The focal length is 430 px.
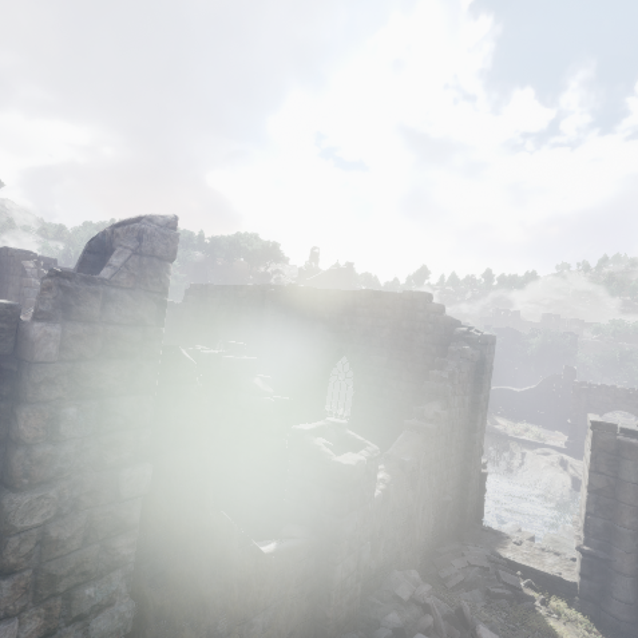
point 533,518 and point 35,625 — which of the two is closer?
point 35,625

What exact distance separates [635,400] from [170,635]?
43.8m

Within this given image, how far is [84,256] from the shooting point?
4810 millimetres

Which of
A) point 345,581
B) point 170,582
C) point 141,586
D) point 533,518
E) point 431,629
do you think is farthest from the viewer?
point 533,518

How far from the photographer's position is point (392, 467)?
11583 millimetres

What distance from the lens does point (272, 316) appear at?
21498mm

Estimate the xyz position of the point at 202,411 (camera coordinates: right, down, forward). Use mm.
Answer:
(-1514, 1191, 5458)

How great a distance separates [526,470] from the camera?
36.5m

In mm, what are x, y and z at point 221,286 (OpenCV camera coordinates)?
(-5707, -1841, 24435)

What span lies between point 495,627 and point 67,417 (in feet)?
36.4

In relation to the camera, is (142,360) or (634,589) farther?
(634,589)

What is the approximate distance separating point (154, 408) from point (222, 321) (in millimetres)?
19682

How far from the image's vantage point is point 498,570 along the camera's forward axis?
43.3 ft

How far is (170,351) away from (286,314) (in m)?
16.3

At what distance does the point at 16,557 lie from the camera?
3516 mm

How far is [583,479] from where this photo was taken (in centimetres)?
1466

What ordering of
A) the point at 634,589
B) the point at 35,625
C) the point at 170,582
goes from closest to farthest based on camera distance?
the point at 35,625 < the point at 170,582 < the point at 634,589

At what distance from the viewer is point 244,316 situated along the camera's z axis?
2332 centimetres

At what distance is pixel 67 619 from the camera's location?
3930 mm

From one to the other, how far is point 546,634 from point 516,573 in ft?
9.69

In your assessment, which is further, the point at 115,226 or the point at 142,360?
the point at 115,226

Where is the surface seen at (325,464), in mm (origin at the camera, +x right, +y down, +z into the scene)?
(101, 2789, 8235)

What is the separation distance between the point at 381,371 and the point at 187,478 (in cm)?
1390
